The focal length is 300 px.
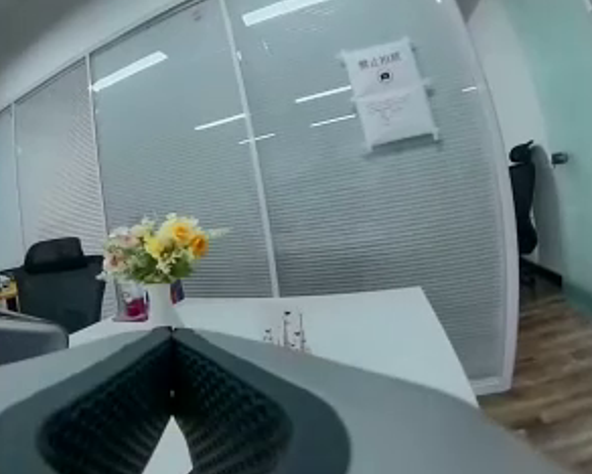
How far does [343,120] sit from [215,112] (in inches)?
25.90

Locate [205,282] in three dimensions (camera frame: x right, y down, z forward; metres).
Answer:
(-0.482, 0.262, 1.656)

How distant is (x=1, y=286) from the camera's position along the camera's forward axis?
1281 millimetres

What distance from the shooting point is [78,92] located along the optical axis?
162.9cm

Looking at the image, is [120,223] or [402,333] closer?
[402,333]

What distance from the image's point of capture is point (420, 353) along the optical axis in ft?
2.036

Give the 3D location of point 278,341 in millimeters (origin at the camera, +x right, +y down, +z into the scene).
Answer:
(-25, 193, 578)

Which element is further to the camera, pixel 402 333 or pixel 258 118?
pixel 258 118

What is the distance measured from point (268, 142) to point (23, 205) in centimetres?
219.2

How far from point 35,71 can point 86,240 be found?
161.9 cm

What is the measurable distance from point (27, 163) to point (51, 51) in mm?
1011

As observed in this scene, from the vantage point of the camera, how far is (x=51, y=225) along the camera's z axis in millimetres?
1836

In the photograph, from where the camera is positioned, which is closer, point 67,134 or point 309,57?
point 309,57

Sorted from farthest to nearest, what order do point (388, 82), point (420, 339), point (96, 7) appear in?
point (96, 7) > point (388, 82) > point (420, 339)

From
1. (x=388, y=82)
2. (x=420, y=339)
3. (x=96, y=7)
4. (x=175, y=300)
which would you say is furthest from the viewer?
(x=96, y=7)

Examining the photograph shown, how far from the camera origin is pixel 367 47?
1349 millimetres

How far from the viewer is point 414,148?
1401mm

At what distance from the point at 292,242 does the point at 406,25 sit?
3.836 ft

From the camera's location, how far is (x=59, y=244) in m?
1.223

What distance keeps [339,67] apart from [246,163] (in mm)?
653

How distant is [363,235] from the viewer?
4.906 feet

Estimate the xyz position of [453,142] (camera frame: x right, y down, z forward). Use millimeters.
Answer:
(719, -386, 1371)

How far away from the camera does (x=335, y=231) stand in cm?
151.2
